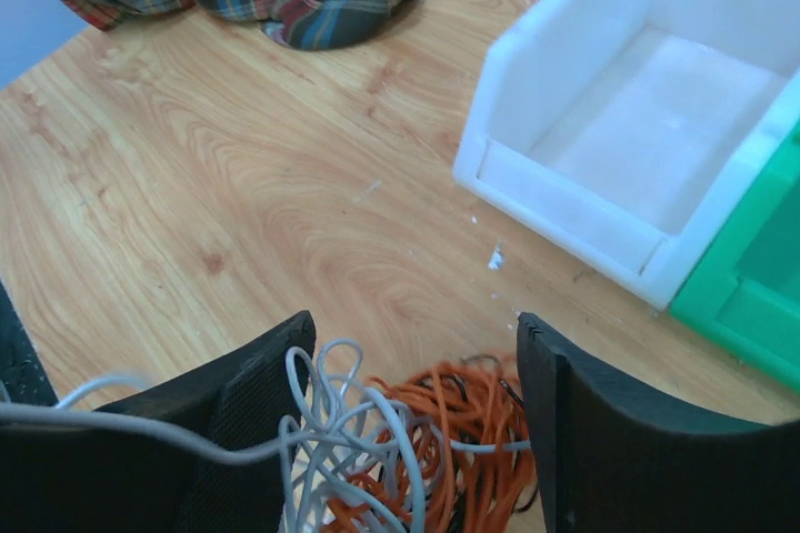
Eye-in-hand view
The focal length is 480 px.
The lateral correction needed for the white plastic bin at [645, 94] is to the right.
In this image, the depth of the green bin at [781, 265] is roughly 9 in.
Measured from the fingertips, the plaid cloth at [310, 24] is 12 in away.
